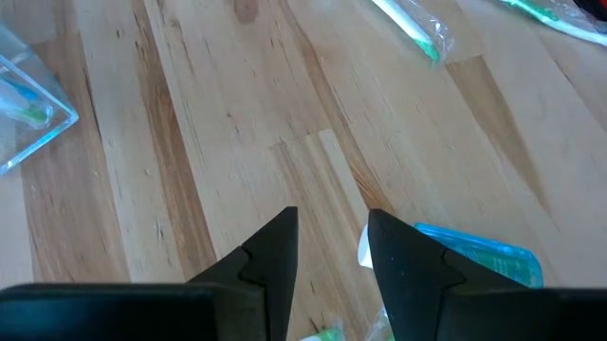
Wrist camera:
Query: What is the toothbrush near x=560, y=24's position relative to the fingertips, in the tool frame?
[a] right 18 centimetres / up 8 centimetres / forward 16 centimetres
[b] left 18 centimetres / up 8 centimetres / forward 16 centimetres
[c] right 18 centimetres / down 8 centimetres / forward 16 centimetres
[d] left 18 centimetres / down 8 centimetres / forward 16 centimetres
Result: a
